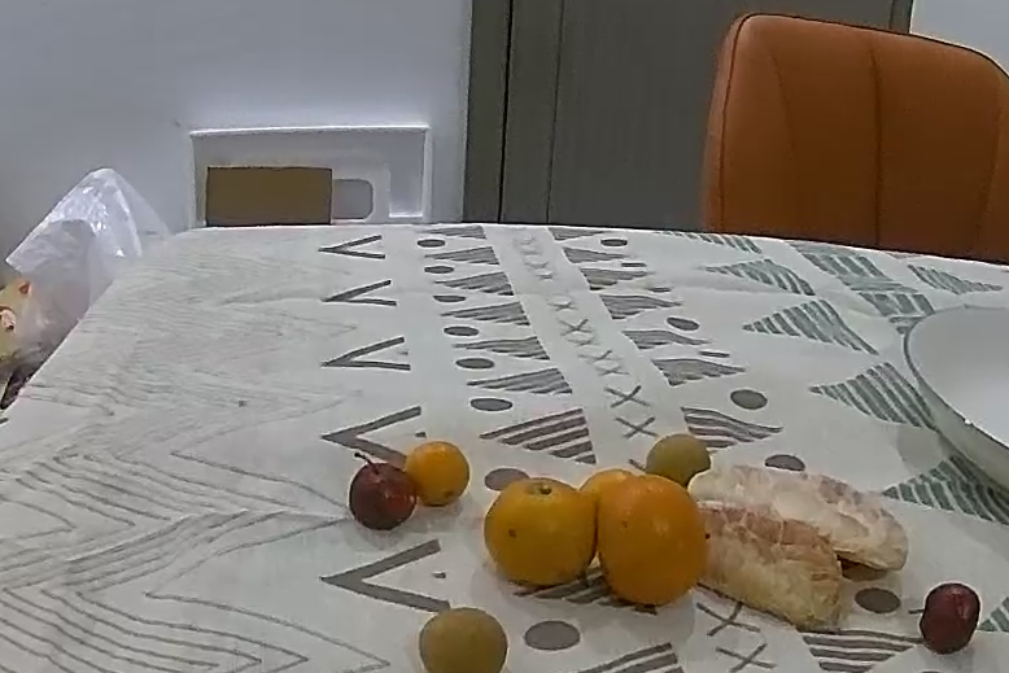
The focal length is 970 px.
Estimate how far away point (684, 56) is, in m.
1.699
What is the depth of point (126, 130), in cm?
171.2
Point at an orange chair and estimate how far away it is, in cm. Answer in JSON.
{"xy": [886, 156], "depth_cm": 91.1}
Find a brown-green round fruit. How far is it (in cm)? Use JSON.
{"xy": [461, 647], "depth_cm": 28.2}
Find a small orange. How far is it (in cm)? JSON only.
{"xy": [436, 471], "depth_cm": 36.6}
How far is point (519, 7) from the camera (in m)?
1.640
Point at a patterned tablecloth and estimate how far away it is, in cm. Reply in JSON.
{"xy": [205, 520], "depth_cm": 35.3}
